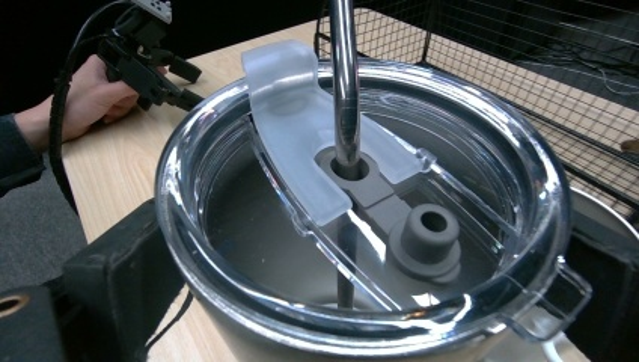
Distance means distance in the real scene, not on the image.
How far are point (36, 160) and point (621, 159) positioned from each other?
64.6 cm

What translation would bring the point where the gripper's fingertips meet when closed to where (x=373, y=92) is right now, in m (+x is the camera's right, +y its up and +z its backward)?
(0.012, 0.040, -0.012)

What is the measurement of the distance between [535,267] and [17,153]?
47.7 cm

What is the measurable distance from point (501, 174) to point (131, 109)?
18.61 inches

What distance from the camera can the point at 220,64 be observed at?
529 millimetres

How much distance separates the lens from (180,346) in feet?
0.74

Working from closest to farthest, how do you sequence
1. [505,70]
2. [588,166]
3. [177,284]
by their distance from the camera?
[177,284]
[588,166]
[505,70]

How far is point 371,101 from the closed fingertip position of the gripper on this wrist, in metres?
0.04

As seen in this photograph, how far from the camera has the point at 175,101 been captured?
383 mm

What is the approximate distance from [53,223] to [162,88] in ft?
3.58

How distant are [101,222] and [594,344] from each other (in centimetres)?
35.3

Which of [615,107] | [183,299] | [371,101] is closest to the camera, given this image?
[371,101]

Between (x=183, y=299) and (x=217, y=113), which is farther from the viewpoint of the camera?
(x=183, y=299)

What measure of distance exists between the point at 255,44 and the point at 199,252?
0.58 meters

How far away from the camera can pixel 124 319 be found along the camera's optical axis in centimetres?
6.1

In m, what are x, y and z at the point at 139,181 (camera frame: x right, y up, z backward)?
(-0.188, -0.001, -0.342)

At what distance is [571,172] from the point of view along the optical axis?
13.26 inches

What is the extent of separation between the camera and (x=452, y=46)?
55.7 cm

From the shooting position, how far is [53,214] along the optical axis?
1.15 m

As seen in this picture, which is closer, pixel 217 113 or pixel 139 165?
pixel 217 113

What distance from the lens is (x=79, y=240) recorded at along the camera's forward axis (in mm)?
1078

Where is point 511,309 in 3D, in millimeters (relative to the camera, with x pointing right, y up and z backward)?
(32, -22, -55)

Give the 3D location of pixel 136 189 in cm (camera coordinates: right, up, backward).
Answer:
(-18.7, -0.9, -33.5)

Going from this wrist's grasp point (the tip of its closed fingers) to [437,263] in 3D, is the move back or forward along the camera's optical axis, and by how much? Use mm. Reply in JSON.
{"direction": "back", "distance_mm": 46}

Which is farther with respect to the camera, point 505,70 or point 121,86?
point 505,70

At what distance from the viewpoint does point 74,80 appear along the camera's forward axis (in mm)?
374

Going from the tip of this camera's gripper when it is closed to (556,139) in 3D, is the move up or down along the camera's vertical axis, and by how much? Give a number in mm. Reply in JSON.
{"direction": "up", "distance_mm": 54}
